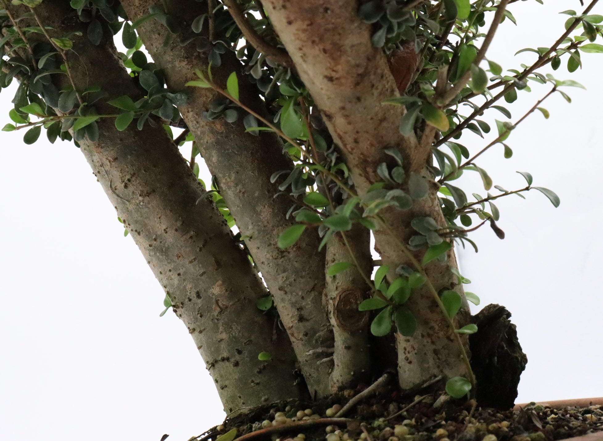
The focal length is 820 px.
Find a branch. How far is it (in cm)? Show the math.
Pixel: (498, 137)
Edges: (439, 182), (556, 89)
Size in pixels = √((556 − 439)² + (182 − 89)²) = 149 px
Physical size ≈ 7.1 cm
Distance from the camera = focal length × physical size / size in pixels = 820 × 7.1 / 149 = 39.1 cm
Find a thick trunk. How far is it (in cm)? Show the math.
Pixel: (347, 307)
Edges: (349, 386), (354, 225)
Size in pixels = √((354 − 349)² + (386 − 225)²) = 161 px
Physical size ≈ 8.4 cm
Distance from the camera = focal length × physical size / size in pixels = 820 × 8.4 / 161 = 42.8 cm
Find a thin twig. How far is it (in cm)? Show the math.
Pixel: (435, 296)
Edges: (378, 215), (474, 391)
Size in pixels = √((474 − 378)² + (391 − 215)²) = 200 px
Physical size ≈ 9.4 cm
Distance from the camera = focal length × physical size / size in pixels = 820 × 9.4 / 200 = 38.5 cm
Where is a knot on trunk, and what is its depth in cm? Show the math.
Pixel: (349, 310)
Edges: (346, 289), (353, 331)
Size in pixels = √((353 − 346)² + (331 − 289)²) = 43 px
Physical size ≈ 2.2 cm
Distance from the camera = focal length × physical size / size in pixels = 820 × 2.2 / 43 = 42.0 cm
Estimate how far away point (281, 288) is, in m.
0.453
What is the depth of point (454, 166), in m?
0.393
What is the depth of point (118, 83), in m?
0.459
